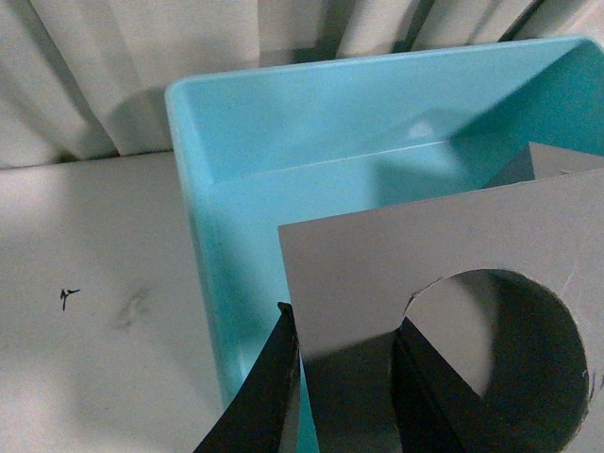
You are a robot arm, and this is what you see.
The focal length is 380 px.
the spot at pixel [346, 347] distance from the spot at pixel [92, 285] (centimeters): 23.6
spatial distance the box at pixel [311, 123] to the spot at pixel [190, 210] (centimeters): 13.2
